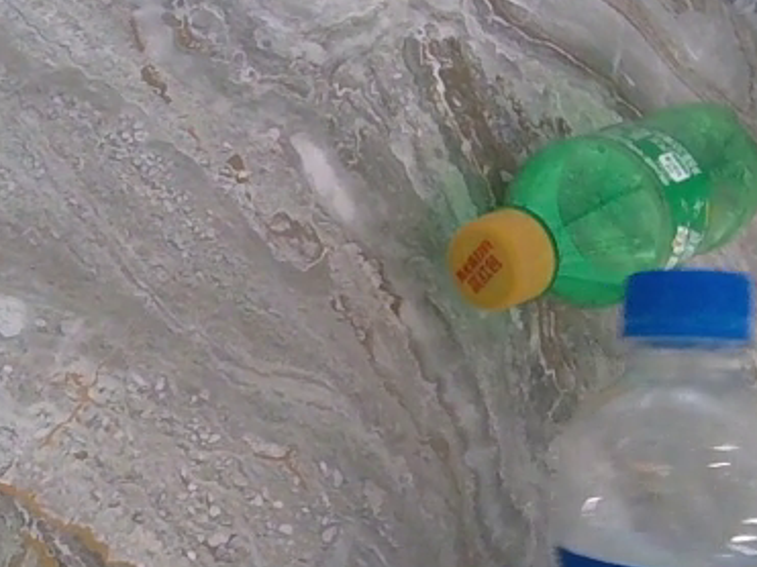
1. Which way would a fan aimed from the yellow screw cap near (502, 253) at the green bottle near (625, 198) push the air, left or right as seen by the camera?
Right
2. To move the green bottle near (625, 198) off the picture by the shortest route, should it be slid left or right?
Right
